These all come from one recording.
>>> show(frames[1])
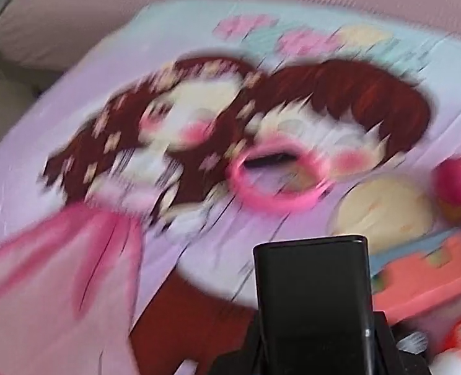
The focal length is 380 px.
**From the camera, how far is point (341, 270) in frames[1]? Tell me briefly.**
I'd say 3.5 inches.

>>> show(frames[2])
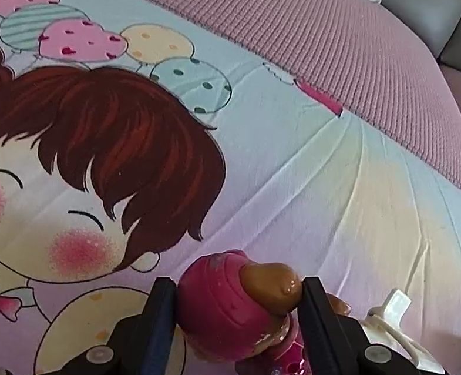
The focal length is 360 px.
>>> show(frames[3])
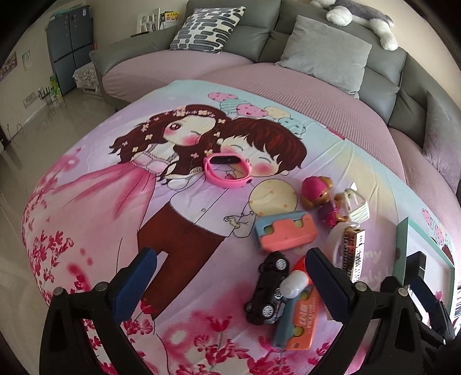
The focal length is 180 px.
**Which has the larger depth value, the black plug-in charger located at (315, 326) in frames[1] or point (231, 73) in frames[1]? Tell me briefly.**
The more distant is point (231, 73) in frames[1].

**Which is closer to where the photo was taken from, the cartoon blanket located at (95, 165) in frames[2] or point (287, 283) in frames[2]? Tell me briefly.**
Closer: point (287, 283) in frames[2]

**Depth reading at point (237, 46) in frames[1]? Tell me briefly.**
Depth: 14.3 inches.

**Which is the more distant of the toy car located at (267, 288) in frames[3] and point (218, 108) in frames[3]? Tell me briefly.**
The farther one is point (218, 108) in frames[3].

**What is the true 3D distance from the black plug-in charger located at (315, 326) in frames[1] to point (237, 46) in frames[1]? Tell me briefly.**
It's about 12.9 inches.

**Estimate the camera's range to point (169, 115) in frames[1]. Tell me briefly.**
That's 12.3 inches.

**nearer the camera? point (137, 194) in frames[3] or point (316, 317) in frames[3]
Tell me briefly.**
Looks like point (316, 317) in frames[3].

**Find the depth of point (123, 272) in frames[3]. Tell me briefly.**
Looks like 3.0 inches.

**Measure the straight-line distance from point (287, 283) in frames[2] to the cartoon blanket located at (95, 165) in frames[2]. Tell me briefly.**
Best guess: 4.6 inches.

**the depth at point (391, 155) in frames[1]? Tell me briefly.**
Its depth is about 9.8 inches.

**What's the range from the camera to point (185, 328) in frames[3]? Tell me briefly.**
Roughly 5.1 inches from the viewpoint.

